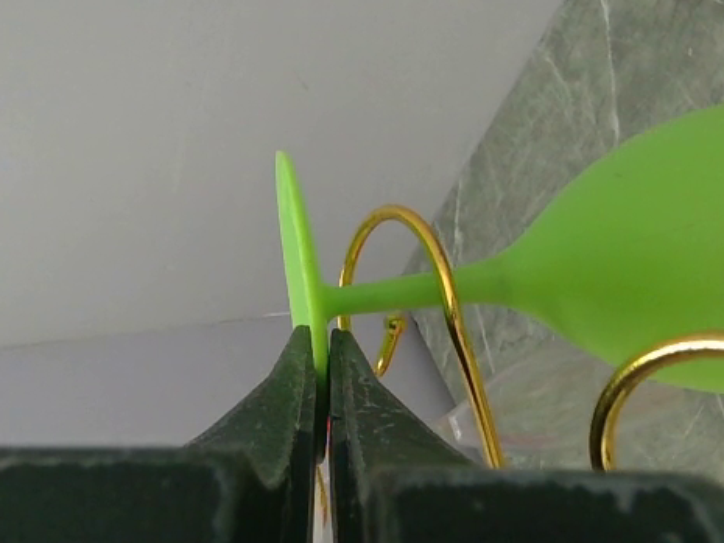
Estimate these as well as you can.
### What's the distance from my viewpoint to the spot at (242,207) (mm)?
582 mm

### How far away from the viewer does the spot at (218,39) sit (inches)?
17.4 in

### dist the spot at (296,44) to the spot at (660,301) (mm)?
395 mm

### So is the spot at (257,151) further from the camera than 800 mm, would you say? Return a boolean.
False

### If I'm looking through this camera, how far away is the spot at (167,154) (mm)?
503 mm

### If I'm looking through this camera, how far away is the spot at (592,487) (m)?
0.034 m

